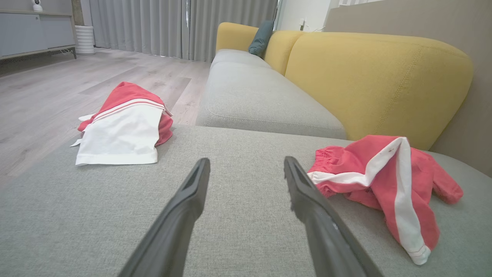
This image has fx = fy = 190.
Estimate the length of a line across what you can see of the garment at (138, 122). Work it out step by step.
Physical size ≈ 17.9 cm
Edge pixels: (80, 124), (172, 122)
Apparent size = sqrt((172 - 80)^2 + (124 - 122)^2) = 92 px
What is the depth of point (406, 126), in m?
0.63
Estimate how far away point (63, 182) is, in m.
0.24
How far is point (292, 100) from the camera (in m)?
0.77
